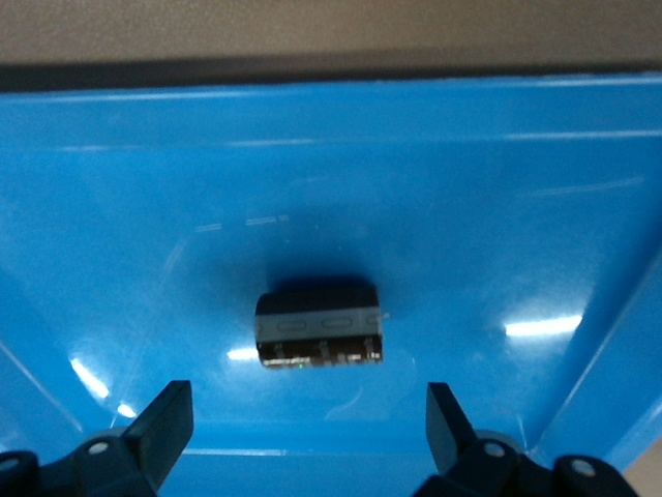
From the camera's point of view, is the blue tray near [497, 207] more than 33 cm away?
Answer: no
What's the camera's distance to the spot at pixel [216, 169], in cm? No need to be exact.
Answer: 13
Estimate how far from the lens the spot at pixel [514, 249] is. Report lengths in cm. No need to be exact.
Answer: 15
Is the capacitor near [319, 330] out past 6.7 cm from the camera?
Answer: yes
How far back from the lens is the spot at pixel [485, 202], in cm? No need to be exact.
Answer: 14
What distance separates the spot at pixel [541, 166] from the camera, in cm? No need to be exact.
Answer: 13
